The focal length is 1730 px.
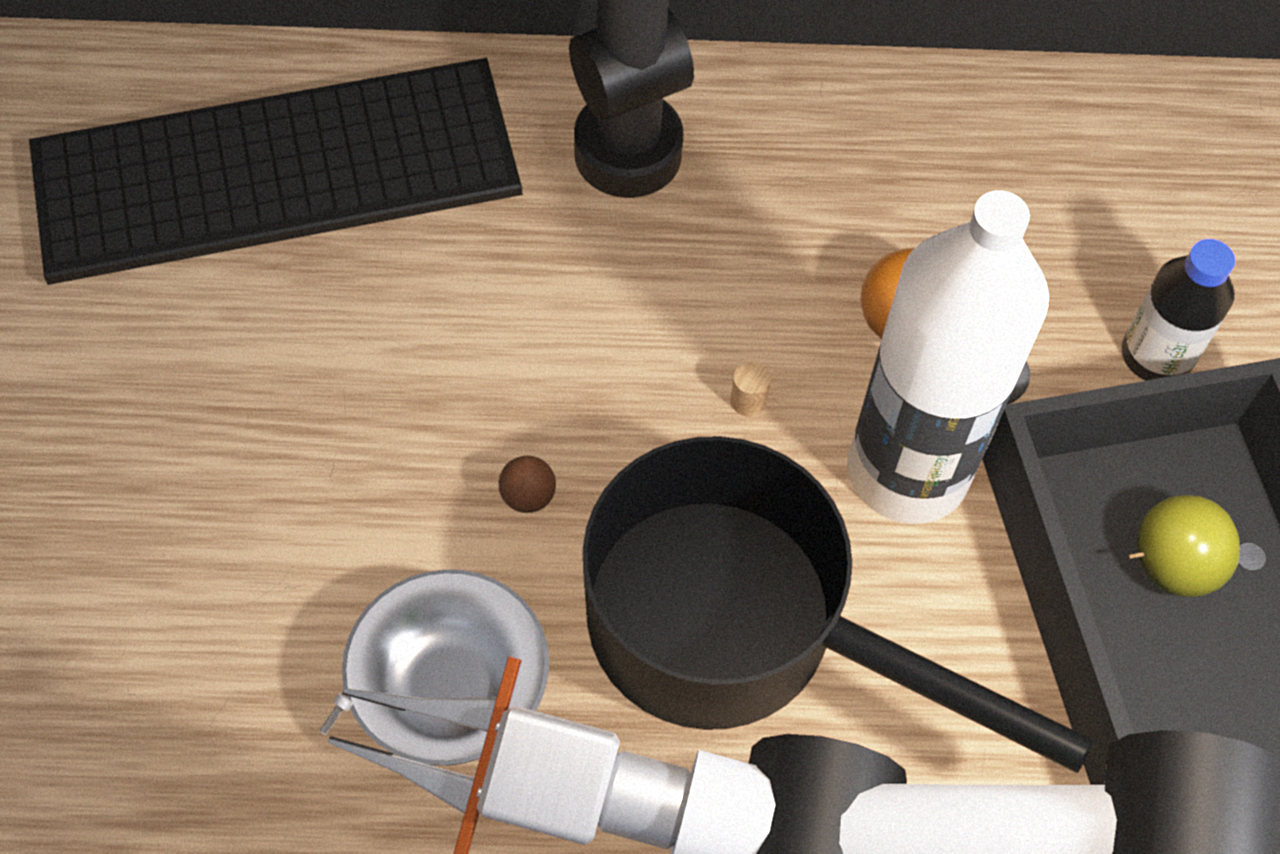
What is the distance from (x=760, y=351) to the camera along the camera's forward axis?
49.99 inches

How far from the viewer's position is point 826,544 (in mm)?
1142

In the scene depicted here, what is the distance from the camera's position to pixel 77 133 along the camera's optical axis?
1328mm

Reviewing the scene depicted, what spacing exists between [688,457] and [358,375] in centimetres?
26.5

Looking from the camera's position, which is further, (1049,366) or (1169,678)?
(1049,366)

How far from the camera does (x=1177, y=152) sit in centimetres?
136.6

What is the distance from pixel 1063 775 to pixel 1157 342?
0.316 meters

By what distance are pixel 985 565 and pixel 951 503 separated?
0.049 metres

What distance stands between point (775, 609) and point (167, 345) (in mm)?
480

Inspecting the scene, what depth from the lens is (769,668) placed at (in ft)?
3.773

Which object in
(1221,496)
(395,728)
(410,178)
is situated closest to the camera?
(395,728)

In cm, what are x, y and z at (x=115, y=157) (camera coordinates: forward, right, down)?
(131.5, -39.8, -20.4)

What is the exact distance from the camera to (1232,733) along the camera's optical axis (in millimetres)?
1139

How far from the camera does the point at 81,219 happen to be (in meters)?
1.288

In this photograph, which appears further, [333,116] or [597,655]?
[333,116]

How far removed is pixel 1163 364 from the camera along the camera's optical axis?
124.1 cm

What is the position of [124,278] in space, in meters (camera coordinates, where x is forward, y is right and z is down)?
(1.284, -0.382, -0.110)
